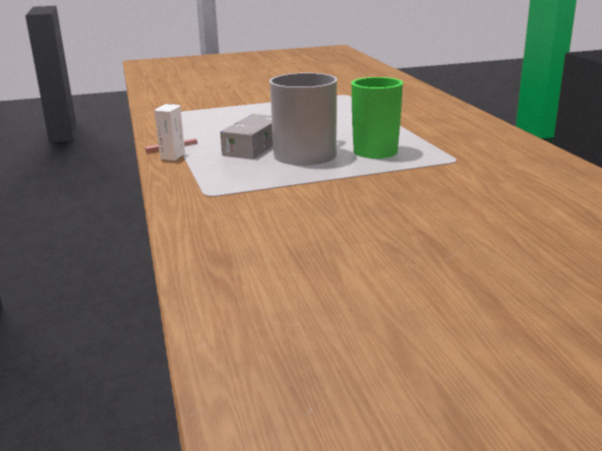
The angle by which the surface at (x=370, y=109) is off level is 89 deg.
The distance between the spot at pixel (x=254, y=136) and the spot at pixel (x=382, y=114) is 17.5cm.
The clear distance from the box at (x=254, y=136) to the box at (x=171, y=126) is 5.4cm.
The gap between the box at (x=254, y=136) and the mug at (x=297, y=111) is 1.5cm.
